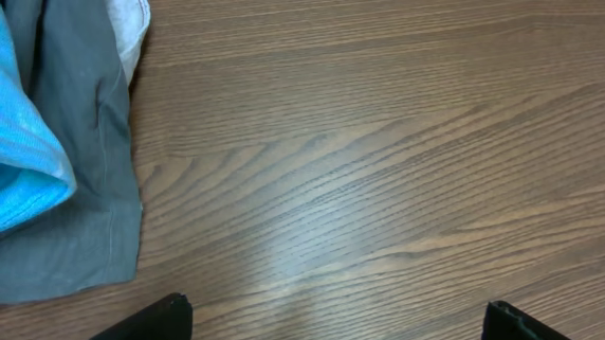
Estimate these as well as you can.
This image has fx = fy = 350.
Which way and how far, horizontally and vertically, to line the fingers up with the blue garment at (36, 171)? Answer in cm. left: 13.9; up: 1.2
State the distance between the gripper fingertips and the grey garment at (69, 252). Answer in cm. 20.5
How big is the gap between the gripper tips and the cloth at (128, 36)? Answer in cm. 29.1
The blue garment at (36, 171) — how far ahead of the fingertips along the approach axis? Answer in cm. 7.4
